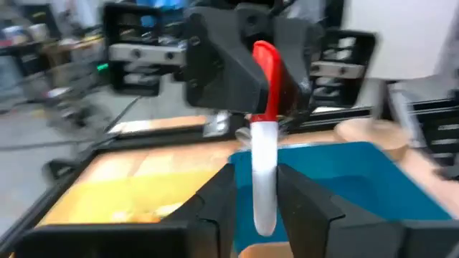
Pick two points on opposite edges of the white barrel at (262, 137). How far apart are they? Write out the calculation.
Actual size: about 1.1 cm
Edge pixels: (251, 137), (277, 138)
Apparent size = sqrt((277 - 251)^2 + (138 - 137)^2) = 26 px
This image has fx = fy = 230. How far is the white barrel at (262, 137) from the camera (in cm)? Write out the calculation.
Distance from the camera = focal length * actual size / apparent size = 230 * 1.1 / 26 = 9.7 cm
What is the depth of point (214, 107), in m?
0.131
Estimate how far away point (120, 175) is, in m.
0.493
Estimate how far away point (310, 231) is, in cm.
6.8
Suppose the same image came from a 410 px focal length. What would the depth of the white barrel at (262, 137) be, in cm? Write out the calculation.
Distance from the camera = focal length * actual size / apparent size = 410 * 1.1 / 26 = 17.3 cm
